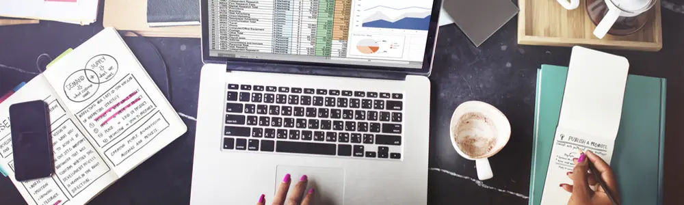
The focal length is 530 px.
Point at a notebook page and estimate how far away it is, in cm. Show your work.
Pixel: (115, 100)
Edge pixels: (76, 48), (155, 152)
Size in pixels = √((155 - 76)² + (152 - 48)²) = 131 px
Physical size ≈ 20.2 cm
Depth = focal length × physical size / size in pixels = 530 × 20.2 / 131 = 81.7 cm
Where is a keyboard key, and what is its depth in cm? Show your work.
Pixel: (306, 147)
Edge pixels: (275, 145), (336, 150)
Size in pixels = √((336 - 275)² + (150 - 145)²) = 61 px
Physical size ≈ 9.1 cm
Depth = focal length × physical size / size in pixels = 530 × 9.1 / 61 = 79.1 cm
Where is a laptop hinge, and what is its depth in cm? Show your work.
Pixel: (314, 70)
Edge pixels: (226, 65), (405, 76)
Size in pixels = √((405 - 226)² + (76 - 65)²) = 179 px
Physical size ≈ 28.3 cm
Depth = focal length × physical size / size in pixels = 530 × 28.3 / 179 = 83.8 cm
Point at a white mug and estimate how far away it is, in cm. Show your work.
Pixel: (479, 134)
Edge pixels: (473, 101), (487, 179)
Size in pixels = √((487 - 473)² + (179 - 101)²) = 79 px
Physical size ≈ 12.1 cm
Depth = focal length × physical size / size in pixels = 530 × 12.1 / 79 = 81.2 cm
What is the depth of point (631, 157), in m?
0.81
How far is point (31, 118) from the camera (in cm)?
79.7
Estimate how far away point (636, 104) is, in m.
0.82
